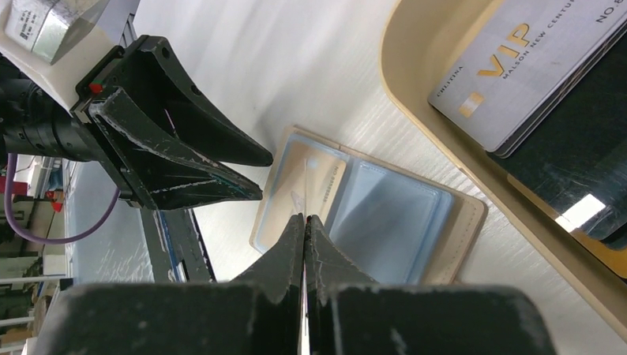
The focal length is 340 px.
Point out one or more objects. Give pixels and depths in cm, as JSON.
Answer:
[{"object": "oval tan tray", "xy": [418, 111], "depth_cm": 15.8}]

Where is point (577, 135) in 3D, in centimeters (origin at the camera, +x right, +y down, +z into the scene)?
(9.7, -1.5, 12.6)

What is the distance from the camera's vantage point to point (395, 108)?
20.7 cm

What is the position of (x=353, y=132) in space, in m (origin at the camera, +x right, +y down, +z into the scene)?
(0.026, -0.030, 0.228)

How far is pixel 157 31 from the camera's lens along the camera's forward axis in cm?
54.6

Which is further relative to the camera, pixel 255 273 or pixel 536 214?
pixel 536 214

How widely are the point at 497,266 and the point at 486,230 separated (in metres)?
0.017

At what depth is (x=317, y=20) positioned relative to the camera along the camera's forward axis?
26.9cm

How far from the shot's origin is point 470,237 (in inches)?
6.45

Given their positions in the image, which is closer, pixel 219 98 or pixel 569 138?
pixel 569 138

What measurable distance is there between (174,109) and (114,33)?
0.598 m

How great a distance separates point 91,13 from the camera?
18.0cm

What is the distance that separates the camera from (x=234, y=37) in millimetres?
362

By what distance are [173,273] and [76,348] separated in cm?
39.0

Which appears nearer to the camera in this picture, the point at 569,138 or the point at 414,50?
the point at 569,138

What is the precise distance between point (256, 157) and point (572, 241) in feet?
0.689

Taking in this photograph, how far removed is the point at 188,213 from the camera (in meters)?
0.384

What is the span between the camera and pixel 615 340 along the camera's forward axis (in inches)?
4.92
